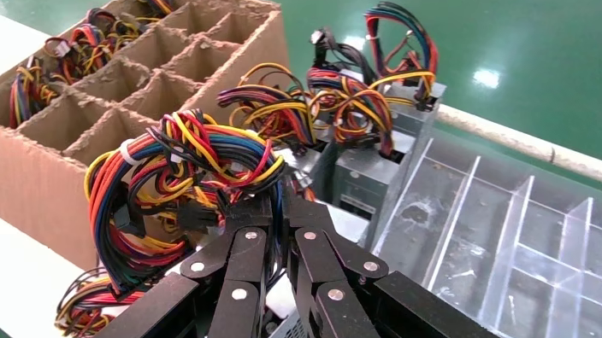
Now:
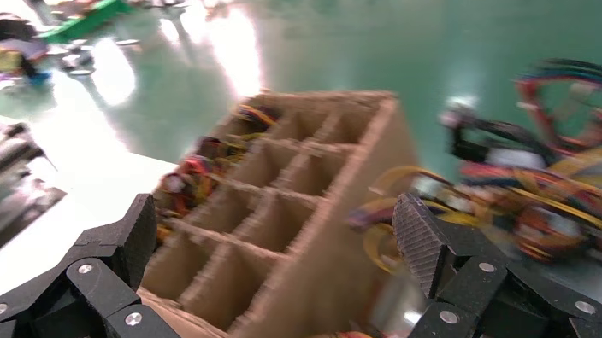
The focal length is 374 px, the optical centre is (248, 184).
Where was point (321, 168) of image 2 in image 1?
[208, 60]
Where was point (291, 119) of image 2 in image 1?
[185, 11]
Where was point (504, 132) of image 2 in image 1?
[349, 55]
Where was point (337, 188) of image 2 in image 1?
[217, 76]
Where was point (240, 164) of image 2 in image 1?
[132, 43]
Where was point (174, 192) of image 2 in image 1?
[60, 57]
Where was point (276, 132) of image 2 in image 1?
[170, 20]
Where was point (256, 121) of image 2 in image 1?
[152, 5]
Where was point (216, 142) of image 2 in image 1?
[111, 17]
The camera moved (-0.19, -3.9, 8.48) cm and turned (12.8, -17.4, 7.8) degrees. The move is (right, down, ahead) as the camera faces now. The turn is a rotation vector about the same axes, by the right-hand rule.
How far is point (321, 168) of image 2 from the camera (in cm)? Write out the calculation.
Same point in image 1: (208, 60)
Lens distortion: small
Corrected for the turn = (208, 60) rotated by (-12.8, 17.4, -7.8) degrees = (312, 146)
Shift in y = 146 - 168 = -22 px
Pixels from centre = 146 - 184 = -38 px
Depth = (focal length * move down - pixels from centre * move ahead) / shift = (374 * (-3.9) - (-38) * 8.48) / (-22) = (-1458.6 - (-322.24)) / (-22) = -1136.36 / (-22) = 51.7 cm
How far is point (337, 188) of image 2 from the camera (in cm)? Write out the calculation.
Same point in image 1: (217, 76)
Lens distortion: small
Corrected for the turn = (217, 76) rotated by (-12.8, 17.4, -7.8) degrees = (323, 159)
Shift in y = 159 - 188 = -29 px
Pixels from centre = 159 - 184 = -25 px
Depth = (focal length * move down - pixels from centre * move ahead) / shift = (374 * (-3.9) - (-25) * 8.48) / (-29) = (-1458.6 - (-212)) / (-29) = -1246.6 / (-29) = 43.0 cm
